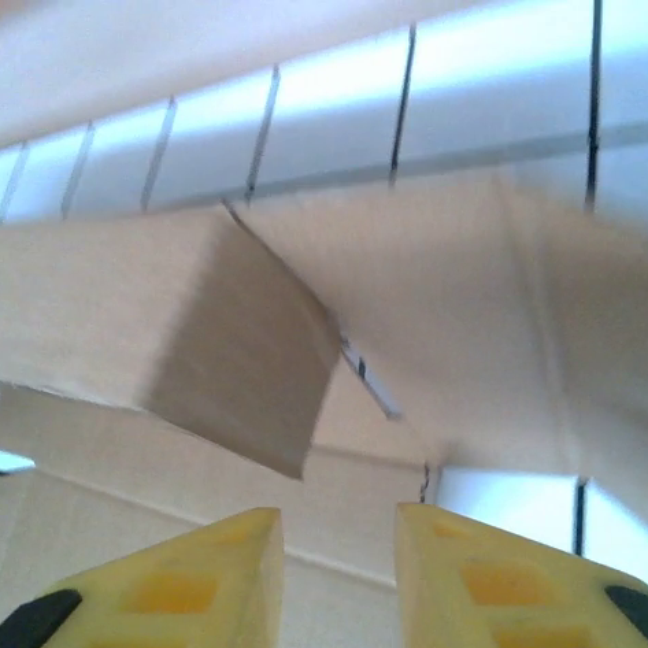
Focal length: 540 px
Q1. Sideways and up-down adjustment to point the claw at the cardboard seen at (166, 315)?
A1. Move 0.034 meters to the left and 0.027 meters up to align with the cardboard seen at (166, 315).

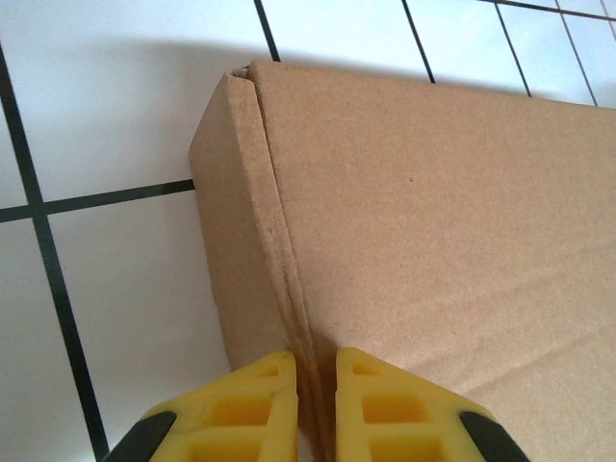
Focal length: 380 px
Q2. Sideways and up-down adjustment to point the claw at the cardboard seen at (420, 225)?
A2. Move 0.036 meters to the right and 0.019 meters up to align with the cardboard seen at (420, 225).

